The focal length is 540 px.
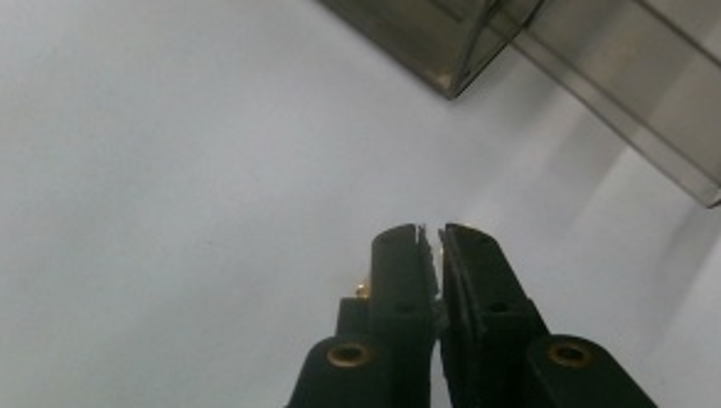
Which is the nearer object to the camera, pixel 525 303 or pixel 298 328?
pixel 525 303

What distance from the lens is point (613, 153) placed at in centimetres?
16.7

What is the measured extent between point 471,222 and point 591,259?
0.037 m

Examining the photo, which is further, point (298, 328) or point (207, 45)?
point (207, 45)

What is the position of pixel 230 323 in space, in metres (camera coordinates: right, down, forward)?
(-0.035, 0.033, 0.145)

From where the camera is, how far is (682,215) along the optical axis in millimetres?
161

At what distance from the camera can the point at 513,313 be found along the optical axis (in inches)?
2.87

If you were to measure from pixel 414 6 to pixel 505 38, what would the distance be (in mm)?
34

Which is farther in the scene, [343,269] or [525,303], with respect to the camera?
[343,269]

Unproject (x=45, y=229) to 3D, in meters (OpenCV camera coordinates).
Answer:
(-0.087, 0.007, 0.151)

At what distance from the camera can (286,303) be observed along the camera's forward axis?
147 millimetres

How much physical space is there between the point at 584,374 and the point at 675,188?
126 millimetres

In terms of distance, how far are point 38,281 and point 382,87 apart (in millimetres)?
113

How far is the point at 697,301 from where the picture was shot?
0.501 ft

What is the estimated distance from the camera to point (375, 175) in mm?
160

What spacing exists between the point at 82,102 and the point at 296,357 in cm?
9.9

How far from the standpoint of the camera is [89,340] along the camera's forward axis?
14.2 cm

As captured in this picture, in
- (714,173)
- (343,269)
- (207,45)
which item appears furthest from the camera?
(207,45)

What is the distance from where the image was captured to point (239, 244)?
152 millimetres

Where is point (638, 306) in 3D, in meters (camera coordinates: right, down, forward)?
(0.081, 0.030, 0.151)

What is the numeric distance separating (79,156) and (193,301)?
0.180 feet

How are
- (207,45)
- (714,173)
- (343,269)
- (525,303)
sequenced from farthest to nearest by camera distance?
(207,45) → (343,269) → (714,173) → (525,303)

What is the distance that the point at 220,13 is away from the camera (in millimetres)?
175
